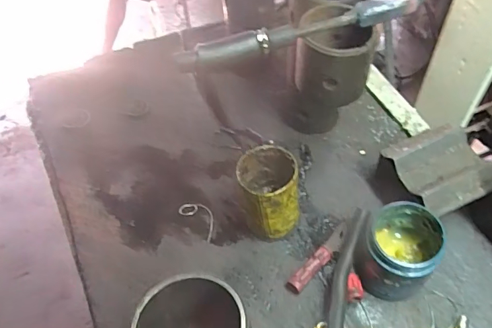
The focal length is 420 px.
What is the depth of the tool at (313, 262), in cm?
56.1
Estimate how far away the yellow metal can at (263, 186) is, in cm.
55.9
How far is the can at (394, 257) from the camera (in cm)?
52.4
